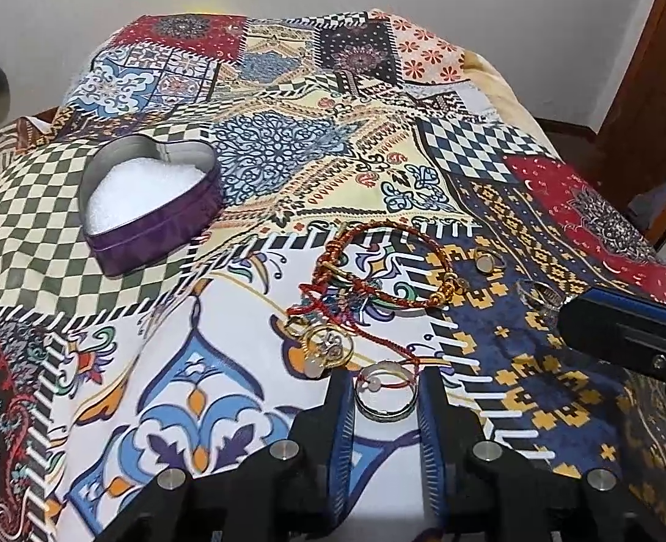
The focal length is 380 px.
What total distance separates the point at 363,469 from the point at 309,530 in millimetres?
39

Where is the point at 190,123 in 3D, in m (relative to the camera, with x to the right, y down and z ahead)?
(-0.126, -0.127, 0.292)

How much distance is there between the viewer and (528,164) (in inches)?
12.55

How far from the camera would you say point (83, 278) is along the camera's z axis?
19.8cm

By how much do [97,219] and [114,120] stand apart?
23.2 cm

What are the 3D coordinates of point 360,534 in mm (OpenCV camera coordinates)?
(5, 72, 85)

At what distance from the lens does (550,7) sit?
1.187 meters

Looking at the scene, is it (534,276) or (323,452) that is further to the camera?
(534,276)

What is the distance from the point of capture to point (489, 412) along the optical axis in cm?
11.6

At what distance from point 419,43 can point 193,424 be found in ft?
2.396

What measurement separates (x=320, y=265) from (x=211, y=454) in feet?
0.318

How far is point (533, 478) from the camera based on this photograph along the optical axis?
0.063 meters

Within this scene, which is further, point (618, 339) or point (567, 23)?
point (567, 23)

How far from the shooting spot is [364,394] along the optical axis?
12.7 centimetres

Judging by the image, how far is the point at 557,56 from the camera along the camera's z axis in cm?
140.1

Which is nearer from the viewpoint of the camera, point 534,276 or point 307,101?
point 534,276

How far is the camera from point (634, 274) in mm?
204

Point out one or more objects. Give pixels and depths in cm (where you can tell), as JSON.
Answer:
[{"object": "red braided bracelet", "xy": [381, 264]}, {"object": "heart-shaped tin", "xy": [152, 206], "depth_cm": 20.9}, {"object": "silver ring", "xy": [385, 397]}, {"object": "gold pendant", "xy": [329, 347], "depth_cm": 14.4}]
